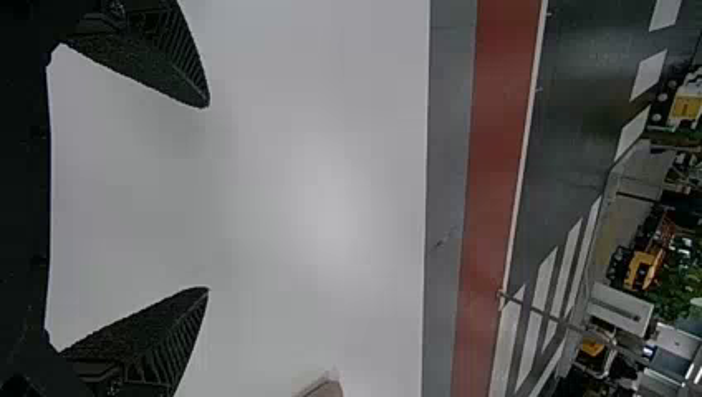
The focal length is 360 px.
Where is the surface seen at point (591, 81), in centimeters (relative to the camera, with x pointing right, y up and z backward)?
(249.2, 119.4, -367.6)

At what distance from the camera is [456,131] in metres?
2.05

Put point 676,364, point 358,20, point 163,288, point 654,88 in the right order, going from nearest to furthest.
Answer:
point 163,288, point 358,20, point 654,88, point 676,364

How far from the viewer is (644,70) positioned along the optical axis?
5.49 meters

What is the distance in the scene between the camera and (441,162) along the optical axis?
2028 mm

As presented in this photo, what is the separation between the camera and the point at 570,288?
599.8cm

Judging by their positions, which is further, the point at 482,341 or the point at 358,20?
the point at 482,341

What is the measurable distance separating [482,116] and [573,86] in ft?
5.67

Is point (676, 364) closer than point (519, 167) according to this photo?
No

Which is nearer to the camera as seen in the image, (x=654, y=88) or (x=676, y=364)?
(x=654, y=88)

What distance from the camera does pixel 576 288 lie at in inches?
252.51

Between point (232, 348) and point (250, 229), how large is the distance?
0.12m

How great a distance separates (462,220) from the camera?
7.933 feet

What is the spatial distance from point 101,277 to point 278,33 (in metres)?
0.22

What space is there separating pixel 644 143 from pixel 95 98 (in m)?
8.83

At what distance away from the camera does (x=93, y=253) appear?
0.767 feet

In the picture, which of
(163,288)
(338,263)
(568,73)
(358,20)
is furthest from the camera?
(568,73)

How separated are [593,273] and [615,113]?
11.014 feet

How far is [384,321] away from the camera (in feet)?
1.66

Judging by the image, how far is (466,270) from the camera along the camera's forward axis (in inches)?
106.11

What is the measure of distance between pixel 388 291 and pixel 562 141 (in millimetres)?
3704

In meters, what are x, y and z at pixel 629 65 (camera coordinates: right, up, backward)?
(3.695, 1.748, -4.701)

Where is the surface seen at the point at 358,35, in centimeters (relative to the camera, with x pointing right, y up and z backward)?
(0.7, 15.0, -33.2)
